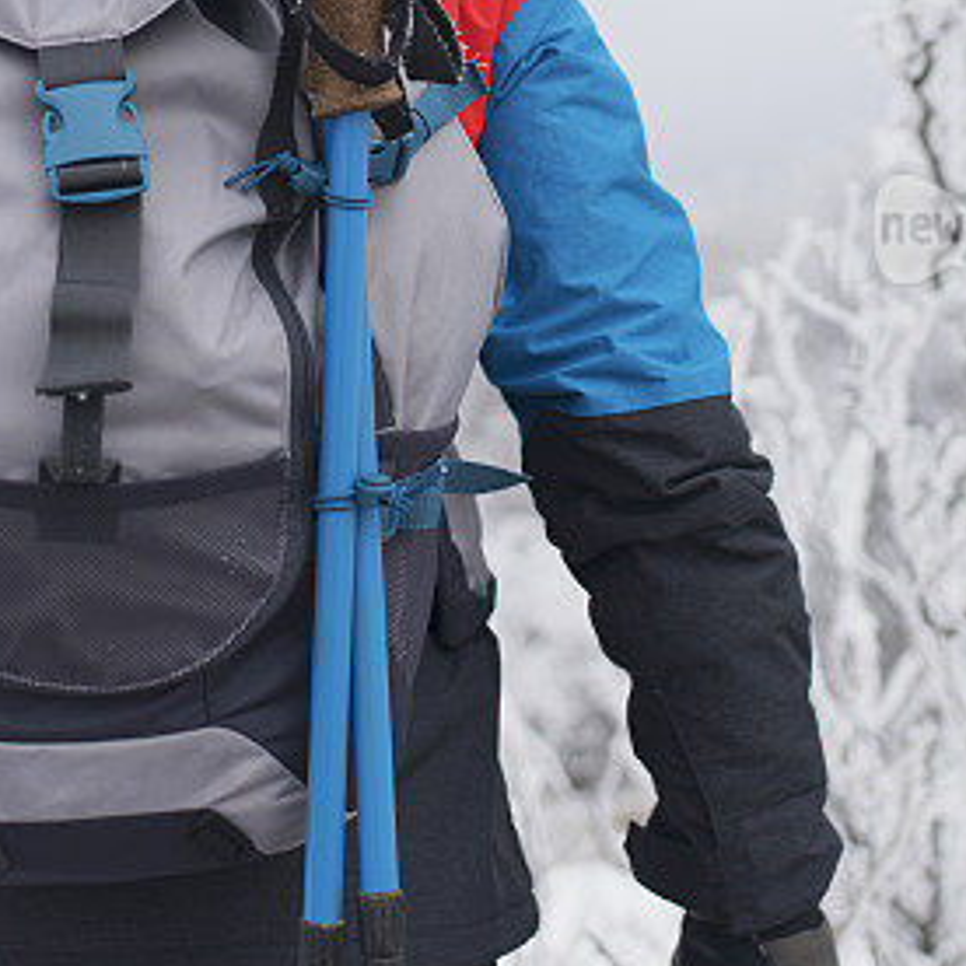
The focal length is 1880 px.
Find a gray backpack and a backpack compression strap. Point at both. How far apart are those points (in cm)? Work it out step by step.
Gray backpack: pixel (68, 274), depth ≈ 79.9 cm
Backpack compression strap: pixel (89, 243), depth ≈ 80.6 cm
Offset across the image ≈ 1.6 cm
Depth offset = 80.6 - 79.9 = 0.7 cm
Total distance = sqrt(offset across the image^2 + depth offset^2) = sqrt(1.6^2 + 0.7^2) = 1.7 cm
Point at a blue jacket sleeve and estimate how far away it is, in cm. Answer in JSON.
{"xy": [656, 477], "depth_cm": 97.9}
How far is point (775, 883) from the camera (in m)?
0.995
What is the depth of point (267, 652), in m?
0.867
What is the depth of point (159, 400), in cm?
81.9
